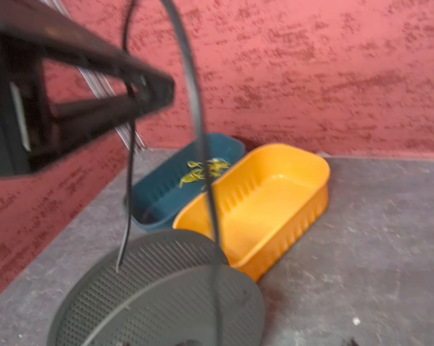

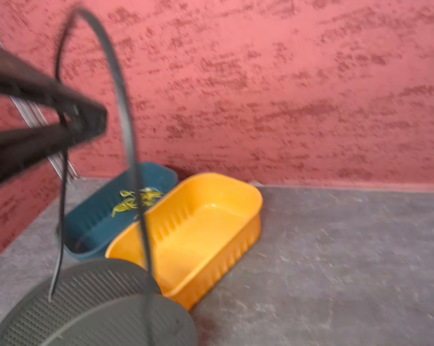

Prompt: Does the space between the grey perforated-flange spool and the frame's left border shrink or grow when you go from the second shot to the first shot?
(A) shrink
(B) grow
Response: (B) grow

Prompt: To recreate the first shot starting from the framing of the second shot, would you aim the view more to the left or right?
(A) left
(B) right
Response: (A) left

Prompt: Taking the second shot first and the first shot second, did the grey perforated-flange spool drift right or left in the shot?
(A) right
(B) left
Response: (A) right

